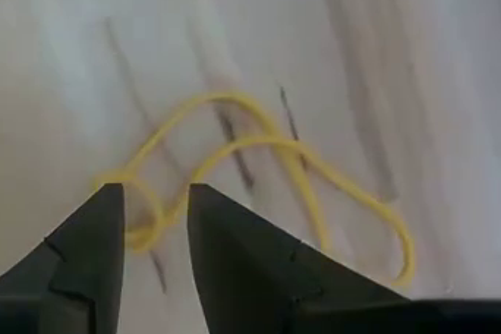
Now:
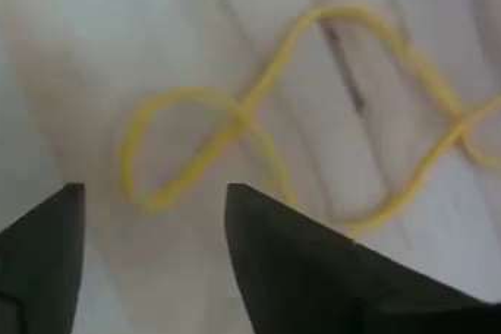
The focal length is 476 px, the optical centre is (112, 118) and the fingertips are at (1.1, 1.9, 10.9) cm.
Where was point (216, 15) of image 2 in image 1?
[123, 96]
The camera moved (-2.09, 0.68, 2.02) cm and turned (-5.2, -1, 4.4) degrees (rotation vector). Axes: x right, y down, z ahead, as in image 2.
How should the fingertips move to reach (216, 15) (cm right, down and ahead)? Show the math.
In image 1: (123, 96)
Lens distortion: small
Without the rotation = (123, 96) rotated by (5.2, 1, -4.4) degrees = (128, 51)
Parallax in x = 128 − 216 = -88 px
Pixels from centre = 128 − 112 = 16 px
Depth = (focal length × move right − pixels from centre × move ahead) / parallax = (476 × (-2.09) − 16 × 2.02) / (-88) = (-994.84 − 32.32) / (-88) = -1027.16 / (-88) = 11.7 cm
Right of the camera = (x − centre x) × depth / focal length = (216 − 112) × 11.7 / 476 = 2.6 cm
Down from the camera = (y − centre y) × depth / focal length = (15 − 118) × 11.7 / 476 = -2.5 cm
Offset = (right, down, depth) − fingertips = (2.6, -2.5, 11.7) − (1.1, 1.9, 10.9) = (1.5, -4.4, 0.8) cm
Would the fingertips close on that exact spot? no
